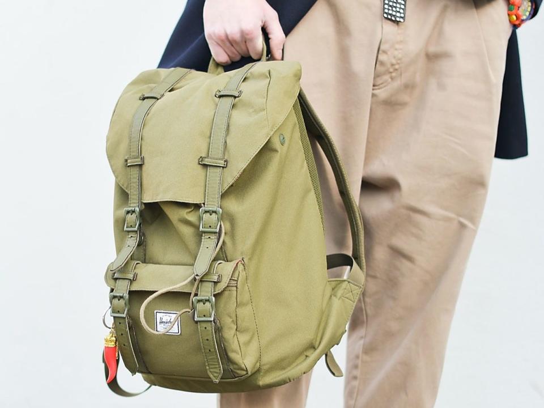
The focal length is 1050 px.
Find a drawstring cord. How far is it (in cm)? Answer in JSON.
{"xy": [175, 288], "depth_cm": 139.7}
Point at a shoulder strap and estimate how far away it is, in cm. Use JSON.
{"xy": [338, 175], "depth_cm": 157.7}
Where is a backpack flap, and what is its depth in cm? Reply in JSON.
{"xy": [194, 127], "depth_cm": 144.2}
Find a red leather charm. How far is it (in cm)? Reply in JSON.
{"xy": [111, 355], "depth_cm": 146.8}
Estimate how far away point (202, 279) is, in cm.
139.2
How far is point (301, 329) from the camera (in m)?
1.475
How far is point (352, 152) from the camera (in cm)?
158.8
